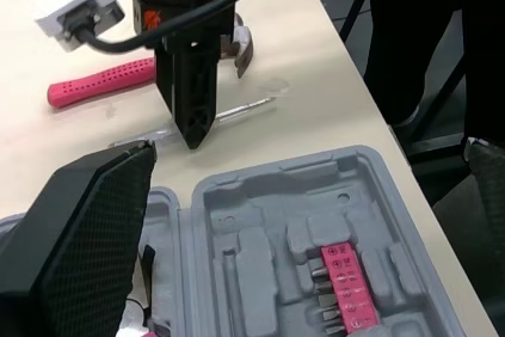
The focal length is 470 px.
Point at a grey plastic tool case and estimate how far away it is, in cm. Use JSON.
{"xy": [238, 256], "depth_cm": 25.1}
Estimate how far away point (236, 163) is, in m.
0.319
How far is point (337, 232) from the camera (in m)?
0.255
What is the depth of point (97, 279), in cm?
7.0
